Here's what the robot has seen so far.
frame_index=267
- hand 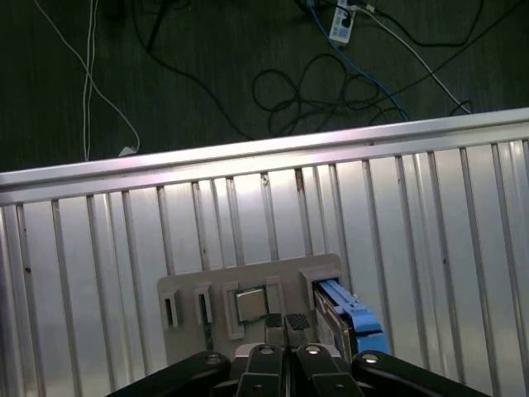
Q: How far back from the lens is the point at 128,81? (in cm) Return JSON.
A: {"value_cm": 120.6}
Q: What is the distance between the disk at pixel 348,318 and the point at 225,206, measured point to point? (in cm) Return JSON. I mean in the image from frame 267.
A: {"value_cm": 19.5}
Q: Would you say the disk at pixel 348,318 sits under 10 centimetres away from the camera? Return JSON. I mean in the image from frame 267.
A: {"value": false}
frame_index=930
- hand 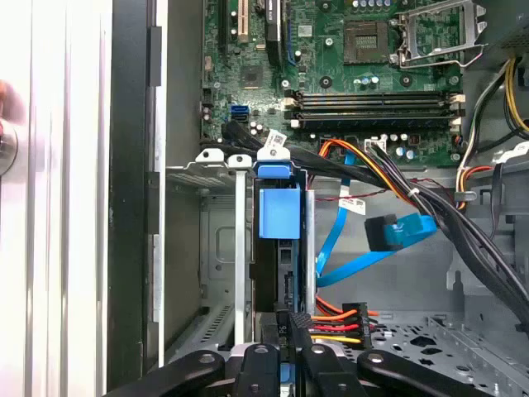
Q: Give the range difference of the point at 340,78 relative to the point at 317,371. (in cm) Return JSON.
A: {"value_cm": 21.7}
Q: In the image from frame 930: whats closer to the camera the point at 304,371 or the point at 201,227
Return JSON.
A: {"value": "point at 304,371"}
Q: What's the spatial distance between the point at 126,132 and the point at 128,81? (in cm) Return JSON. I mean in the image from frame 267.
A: {"value_cm": 18.9}
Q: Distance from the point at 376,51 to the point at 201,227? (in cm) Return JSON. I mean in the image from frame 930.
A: {"value_cm": 24.2}
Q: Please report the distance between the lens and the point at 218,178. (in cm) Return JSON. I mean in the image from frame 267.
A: {"value_cm": 37.8}
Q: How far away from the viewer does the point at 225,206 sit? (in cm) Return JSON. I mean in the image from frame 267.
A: {"value_cm": 37.8}
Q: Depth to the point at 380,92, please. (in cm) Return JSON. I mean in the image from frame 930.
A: {"value_cm": 31.2}
